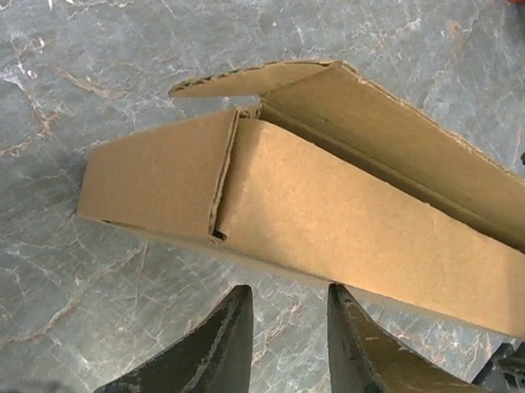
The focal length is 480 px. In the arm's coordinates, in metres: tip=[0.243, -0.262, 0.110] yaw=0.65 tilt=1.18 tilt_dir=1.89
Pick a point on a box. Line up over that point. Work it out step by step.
Box: pixel (315, 184)
Where the gripper would land: (157, 306)
Offset right in the image ~ -0.016 m, ignoring height (the point only appears right of the landing spot because of the viewpoint)
Offset up in the image ~ 0.025 m
Image right, in the arm's axes = (cos(yaw), sin(yaw)) = (cos(0.65), sin(0.65)) = (0.796, 0.605)
Image up, in the arm's axes = (-sin(yaw), cos(yaw)) = (-0.605, 0.796)
Move = offset right * image right + offset up * image up = -0.016 * (0.796, 0.605) + 0.025 * (-0.605, 0.796) = (-0.028, 0.010) m
Target = tip + move = (0.243, -0.262) + (-0.028, 0.010) = (0.215, -0.252) m
Length of the move = sqrt((-0.028)**2 + 0.010**2) = 0.030 m
Already lined up (within 0.02 m)? 0.030 >= 0.02, so no
